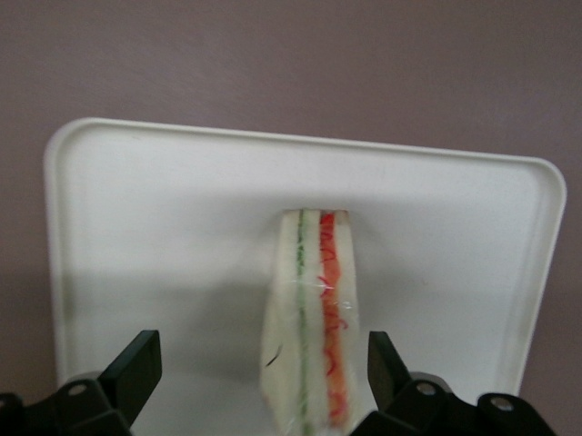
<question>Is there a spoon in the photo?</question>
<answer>No</answer>
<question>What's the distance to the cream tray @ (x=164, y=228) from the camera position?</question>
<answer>259 mm</answer>
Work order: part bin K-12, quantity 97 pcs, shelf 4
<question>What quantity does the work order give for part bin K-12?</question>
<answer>97 pcs</answer>
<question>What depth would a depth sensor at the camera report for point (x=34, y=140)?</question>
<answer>239 mm</answer>
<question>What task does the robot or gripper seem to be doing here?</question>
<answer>Picking up or placing food</answer>
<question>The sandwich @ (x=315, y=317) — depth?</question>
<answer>216 mm</answer>
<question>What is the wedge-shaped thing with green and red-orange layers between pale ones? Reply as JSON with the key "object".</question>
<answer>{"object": "sandwich"}</answer>
